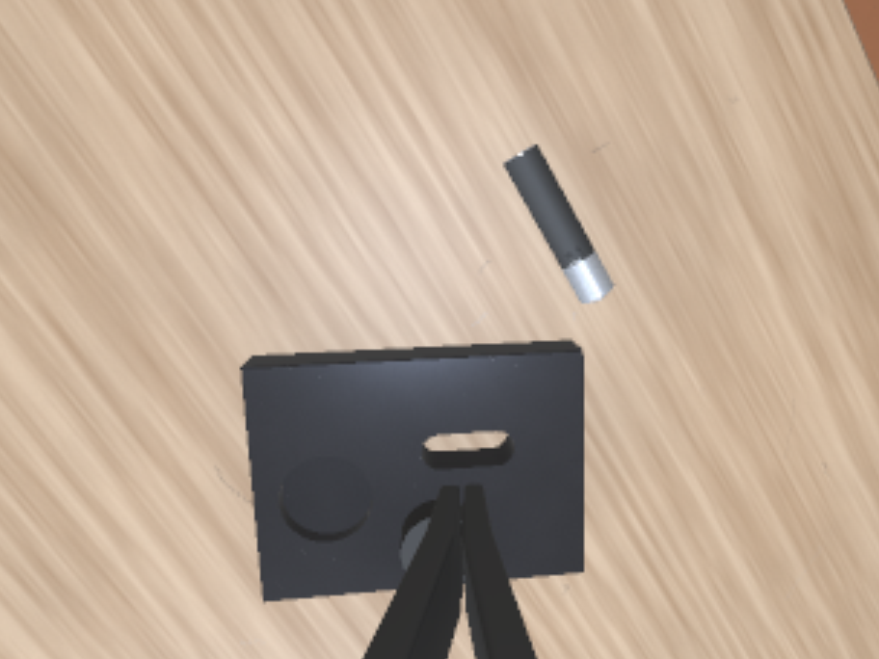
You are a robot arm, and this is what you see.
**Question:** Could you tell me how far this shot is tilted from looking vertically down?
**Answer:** 10 deg

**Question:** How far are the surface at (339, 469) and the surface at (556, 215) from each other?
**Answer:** 4 in

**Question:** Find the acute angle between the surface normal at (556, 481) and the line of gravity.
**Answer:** 0 deg

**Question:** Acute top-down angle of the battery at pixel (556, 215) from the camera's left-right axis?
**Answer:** 59 deg

